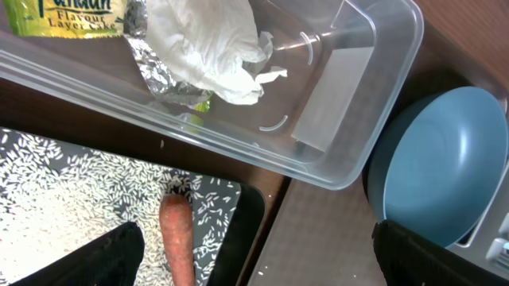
my fingertips and the carrot at (176, 211), less than 64 mm apart? (Y/N)
N.
